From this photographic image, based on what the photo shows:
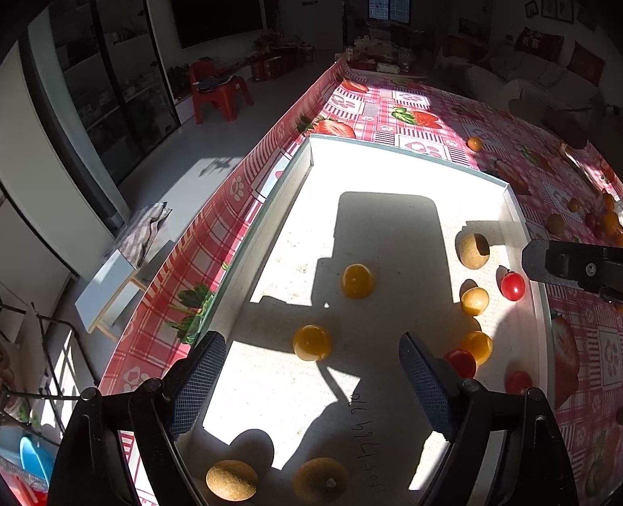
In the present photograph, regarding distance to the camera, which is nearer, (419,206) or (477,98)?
(419,206)

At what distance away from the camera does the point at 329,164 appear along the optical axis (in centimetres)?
23.8

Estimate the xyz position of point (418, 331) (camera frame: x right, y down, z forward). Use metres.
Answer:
(0.067, 0.048, 0.139)

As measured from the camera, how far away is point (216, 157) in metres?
1.330

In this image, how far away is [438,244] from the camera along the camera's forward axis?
0.179m

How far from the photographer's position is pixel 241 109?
70.92 inches

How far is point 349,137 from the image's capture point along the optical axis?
0.957ft

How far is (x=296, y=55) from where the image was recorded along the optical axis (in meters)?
2.685

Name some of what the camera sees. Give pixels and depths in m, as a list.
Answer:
- sunlit white tray (406, 151): 0.206 m

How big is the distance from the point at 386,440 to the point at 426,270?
117 millimetres

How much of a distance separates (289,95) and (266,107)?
0.342 m

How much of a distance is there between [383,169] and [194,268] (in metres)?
0.186

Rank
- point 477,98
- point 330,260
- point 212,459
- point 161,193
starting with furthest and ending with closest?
point 477,98
point 161,193
point 330,260
point 212,459

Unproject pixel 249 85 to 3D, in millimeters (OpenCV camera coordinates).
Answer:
(-698, -1909, 2304)

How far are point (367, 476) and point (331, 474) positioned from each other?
0.033 m

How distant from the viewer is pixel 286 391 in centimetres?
12.2

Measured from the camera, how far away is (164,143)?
5.067 feet

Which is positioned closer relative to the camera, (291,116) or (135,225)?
(291,116)
